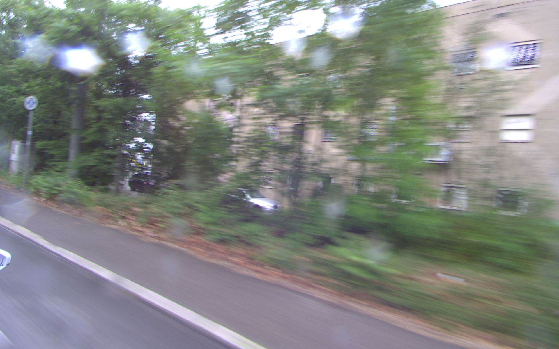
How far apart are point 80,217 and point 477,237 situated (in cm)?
817

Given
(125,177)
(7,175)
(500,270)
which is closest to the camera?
(500,270)

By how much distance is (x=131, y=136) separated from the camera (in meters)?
8.17

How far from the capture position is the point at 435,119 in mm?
4325

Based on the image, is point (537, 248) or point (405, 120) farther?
point (405, 120)

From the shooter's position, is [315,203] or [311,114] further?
[311,114]

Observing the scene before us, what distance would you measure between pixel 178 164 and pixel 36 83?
692cm

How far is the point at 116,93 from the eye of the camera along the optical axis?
9.20m

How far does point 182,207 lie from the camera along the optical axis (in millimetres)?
6448

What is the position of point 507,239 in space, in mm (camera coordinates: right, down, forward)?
(3498, 852, 4433)

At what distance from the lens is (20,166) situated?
34.2 feet

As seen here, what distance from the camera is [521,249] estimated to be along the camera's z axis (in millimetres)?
4052

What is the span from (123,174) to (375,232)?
7.86 meters

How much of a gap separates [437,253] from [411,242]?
455 millimetres

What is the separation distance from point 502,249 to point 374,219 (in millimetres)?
1735

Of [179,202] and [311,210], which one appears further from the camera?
[179,202]

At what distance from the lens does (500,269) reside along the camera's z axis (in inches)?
158

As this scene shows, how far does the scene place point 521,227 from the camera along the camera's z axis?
451cm

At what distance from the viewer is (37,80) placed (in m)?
11.1

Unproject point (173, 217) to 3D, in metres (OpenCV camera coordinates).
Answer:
(-2.38, 0.76, 6.37)

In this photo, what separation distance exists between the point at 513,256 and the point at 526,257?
203 millimetres

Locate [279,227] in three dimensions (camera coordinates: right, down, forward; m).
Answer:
(-0.02, 0.98, 6.48)

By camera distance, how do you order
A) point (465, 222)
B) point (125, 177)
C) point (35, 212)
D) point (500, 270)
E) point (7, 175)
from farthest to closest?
1. point (7, 175)
2. point (125, 177)
3. point (35, 212)
4. point (465, 222)
5. point (500, 270)
